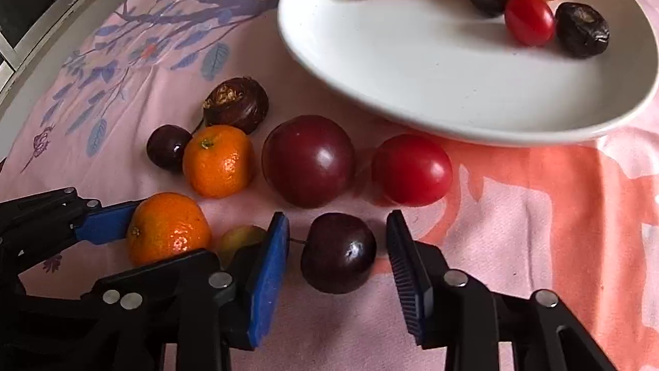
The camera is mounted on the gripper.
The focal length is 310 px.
- Does a tool sliding straight from the larger dark red plum at (x=307, y=155) to the round red tomato at (x=412, y=168) move toward the image's left edge?
- No.
- After turning the printed photo 360 degrees, which side of the round red tomato at (x=412, y=168) is the larger dark red plum at (x=307, y=155) on, left or right?
- Left.
